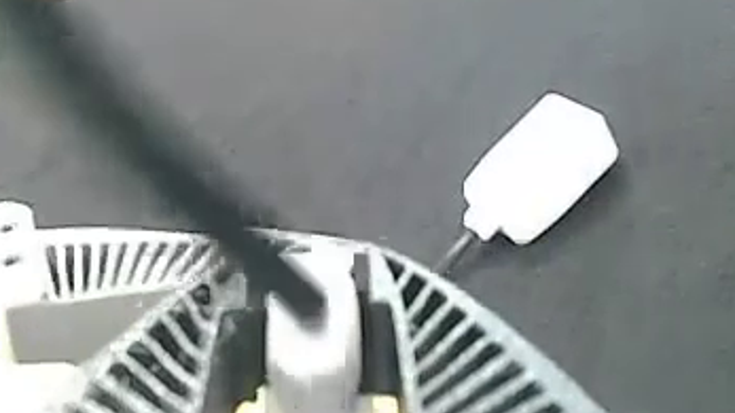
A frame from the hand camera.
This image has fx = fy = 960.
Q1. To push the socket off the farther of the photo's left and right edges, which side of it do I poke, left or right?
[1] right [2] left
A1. [1] right

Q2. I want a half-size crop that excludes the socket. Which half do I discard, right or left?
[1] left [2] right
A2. [2] right

